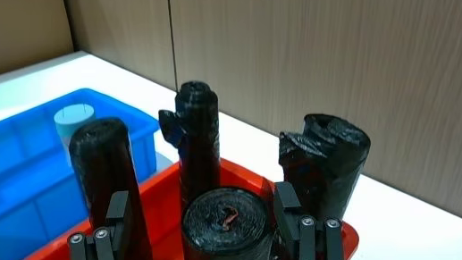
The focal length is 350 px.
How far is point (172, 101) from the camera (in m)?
0.653
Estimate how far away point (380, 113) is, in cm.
39.9
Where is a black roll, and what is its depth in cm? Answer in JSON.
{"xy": [226, 229], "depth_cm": 16.5}
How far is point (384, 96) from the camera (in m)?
0.388
